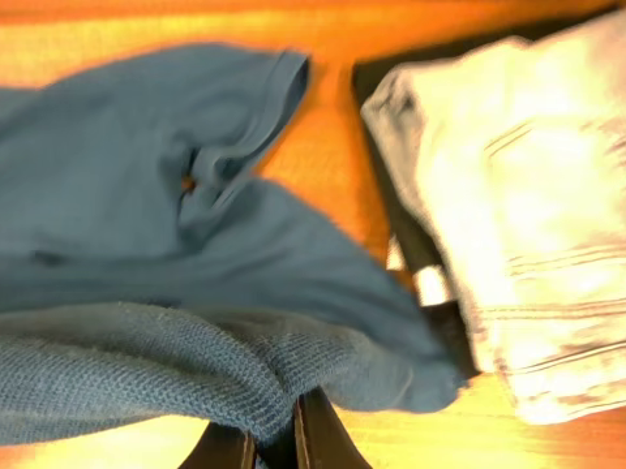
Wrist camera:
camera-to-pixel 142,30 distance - 0.405 meters
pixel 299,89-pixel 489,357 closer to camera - pixel 489,357
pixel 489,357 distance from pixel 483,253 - 0.080 meters
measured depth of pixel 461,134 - 0.340 meters
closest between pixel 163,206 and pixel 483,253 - pixel 483,253
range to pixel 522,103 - 0.364 meters
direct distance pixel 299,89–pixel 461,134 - 0.146 meters
